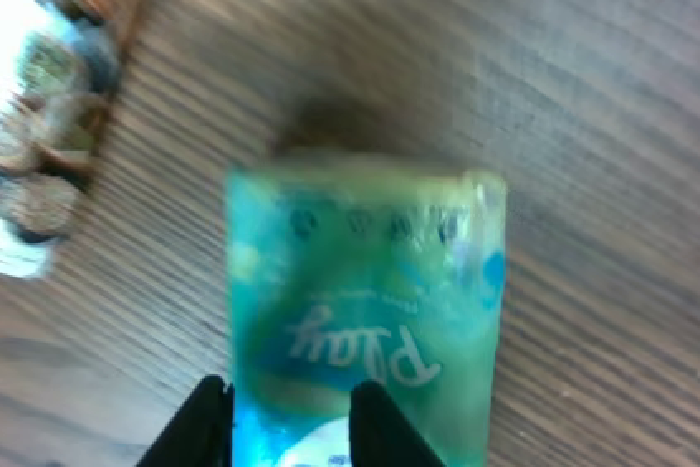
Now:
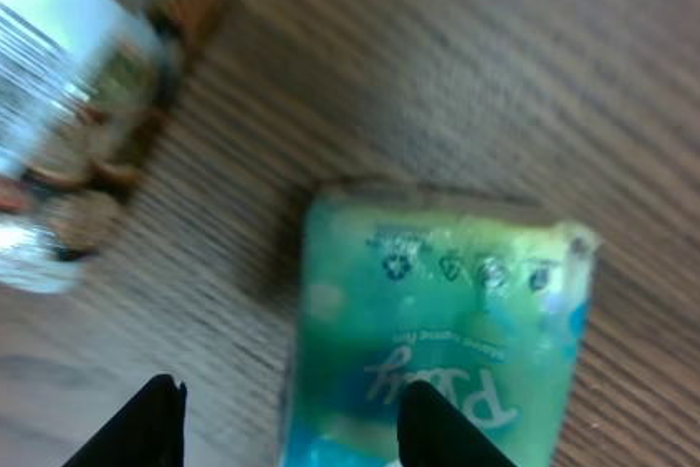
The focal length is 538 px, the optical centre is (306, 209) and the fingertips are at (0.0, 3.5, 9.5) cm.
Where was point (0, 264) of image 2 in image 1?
out of view
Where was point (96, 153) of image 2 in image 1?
[38, 138]
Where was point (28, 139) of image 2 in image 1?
out of view
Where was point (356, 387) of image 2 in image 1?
[280, 346]
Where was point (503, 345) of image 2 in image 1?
[417, 298]
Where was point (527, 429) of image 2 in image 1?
[451, 387]
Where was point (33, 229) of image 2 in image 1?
out of view
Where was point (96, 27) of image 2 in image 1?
[9, 19]
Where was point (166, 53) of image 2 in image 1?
[88, 40]
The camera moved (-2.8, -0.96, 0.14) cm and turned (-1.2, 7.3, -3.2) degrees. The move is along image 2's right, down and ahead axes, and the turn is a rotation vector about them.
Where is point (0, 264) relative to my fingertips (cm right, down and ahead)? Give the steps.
Match in image 1: out of view, so can't triangulate
Depth by eye: about 11.0 cm
Right of the camera = (x - centre x) * depth / focal length = (0 - 306) * 11.0 / 538 = -6.3 cm
Down from the camera = (y - centre y) * depth / focal length = (264 - 209) * 11.0 / 538 = 1.1 cm
From the fingertips = (right, down, depth) - fingertips = (-6.3, 1.1, 11.0) - (0.0, 3.5, 9.5) = (-6.3, -2.4, 1.5) cm
Is that point where the fingertips would close? no
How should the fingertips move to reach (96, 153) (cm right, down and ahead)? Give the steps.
Match in image 1: (38, 138)
Lens distortion: small
With the camera's turn undone = (38, 138) rotated by (1.2, -7.3, 3.2) degrees = (-50, 103)
Shift in x = -50 - 96 = -146 px
Pixels from centre = -50 - 306 = -356 px
Depth = (focal length * move right - pixels from centre * move ahead) / shift = (538 * (-2.8) - (-356) * 0.14) / (-146) = (-1506.4 - (-49.84)) / (-146) = -1456.56 / (-146) = 10.0 cm
Right of the camera = (x - centre x) * depth / focal length = (96 - 306) * 10.0 / 538 = -3.9 cm
Down from the camera = (y - centre y) * depth / focal length = (153 - 209) * 10.0 / 538 = -1.0 cm
From the fingertips = (right, down, depth) - fingertips = (-3.9, -1.0, 10.0) - (0.0, 3.5, 9.5) = (-3.9, -4.5, 0.5) cm
Is that point where the fingertips would close? no
